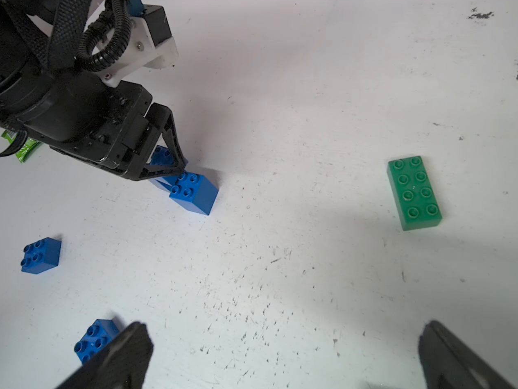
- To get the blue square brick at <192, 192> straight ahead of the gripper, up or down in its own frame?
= down
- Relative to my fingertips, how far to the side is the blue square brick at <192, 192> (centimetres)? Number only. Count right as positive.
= -10.2
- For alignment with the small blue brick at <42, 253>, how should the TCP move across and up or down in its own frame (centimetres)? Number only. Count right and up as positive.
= -29.8, -13.9
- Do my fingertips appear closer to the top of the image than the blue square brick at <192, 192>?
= no
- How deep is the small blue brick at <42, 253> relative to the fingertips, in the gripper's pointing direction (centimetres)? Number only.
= 19.7
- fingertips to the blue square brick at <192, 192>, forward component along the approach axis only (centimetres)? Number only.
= 19.9
